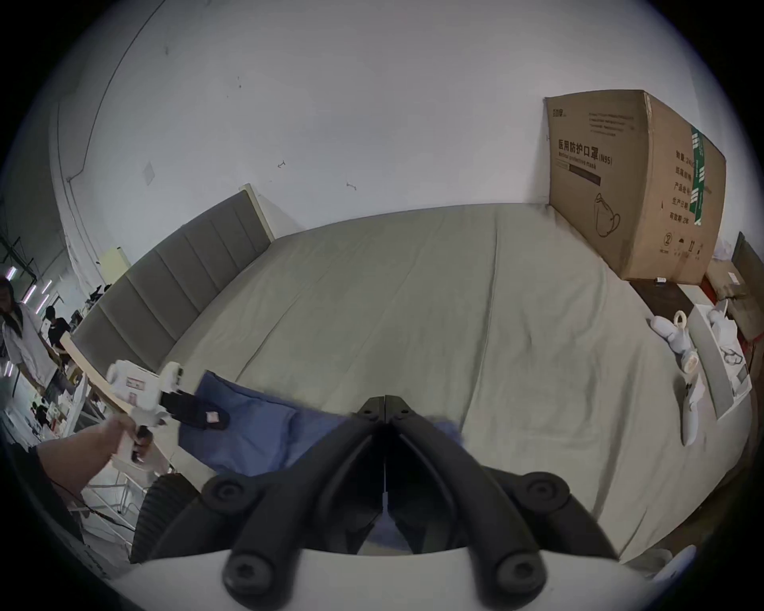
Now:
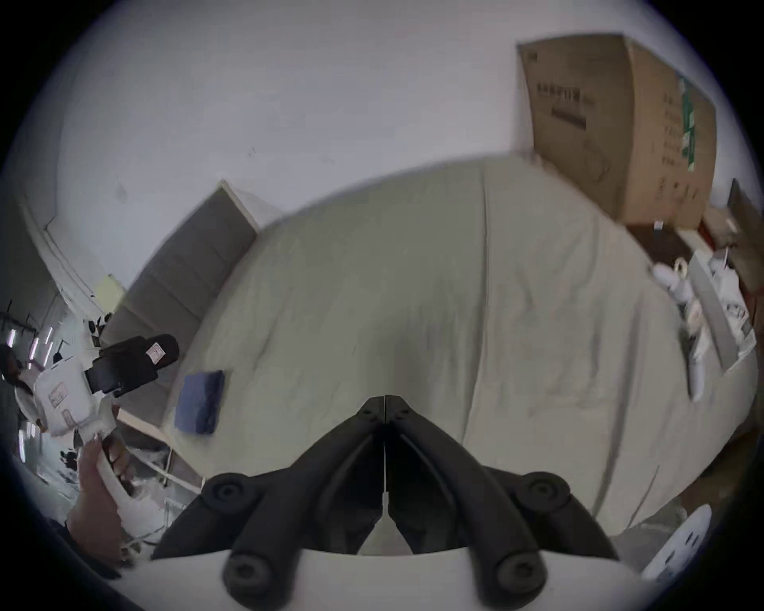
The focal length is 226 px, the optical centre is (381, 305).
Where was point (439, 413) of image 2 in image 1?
hidden
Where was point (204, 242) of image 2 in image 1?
[219, 238]
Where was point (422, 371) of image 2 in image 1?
[415, 397]
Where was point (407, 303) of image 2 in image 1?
[408, 330]
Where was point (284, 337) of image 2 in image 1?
[280, 344]
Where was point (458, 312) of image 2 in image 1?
[458, 344]
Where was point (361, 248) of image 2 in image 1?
[371, 273]
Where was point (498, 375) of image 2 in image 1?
[491, 409]
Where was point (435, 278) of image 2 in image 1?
[439, 310]
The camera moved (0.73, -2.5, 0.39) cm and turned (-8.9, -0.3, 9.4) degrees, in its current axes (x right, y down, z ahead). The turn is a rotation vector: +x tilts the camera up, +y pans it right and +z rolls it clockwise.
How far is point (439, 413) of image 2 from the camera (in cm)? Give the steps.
Same point in image 1: hidden, so can't triangulate
Estimated depth: about 29.4 cm
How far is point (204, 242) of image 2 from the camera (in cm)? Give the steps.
Same point in image 1: (219, 238)
Lens distortion: too large to triangulate
Estimated depth: about 81.0 cm
